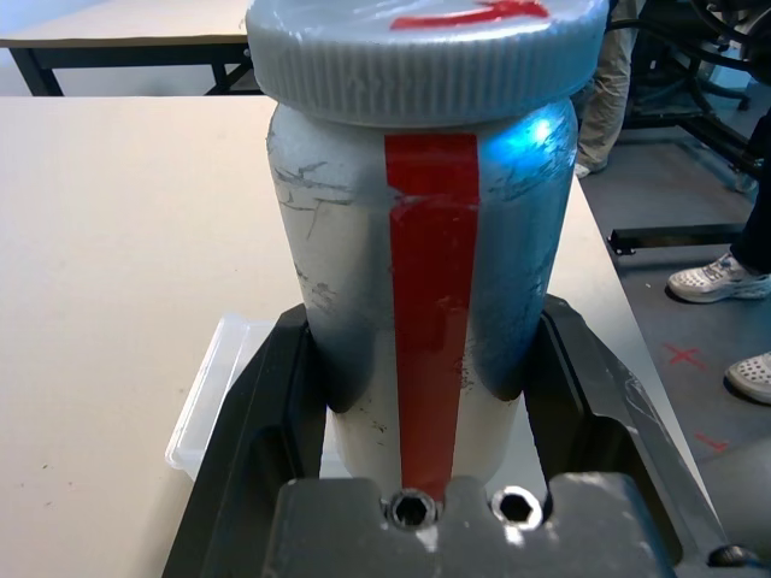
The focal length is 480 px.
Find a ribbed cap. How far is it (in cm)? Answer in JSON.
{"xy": [381, 63], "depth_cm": 6.3}
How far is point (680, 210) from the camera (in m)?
1.632
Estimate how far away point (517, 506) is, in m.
0.067
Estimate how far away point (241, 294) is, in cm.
32.2
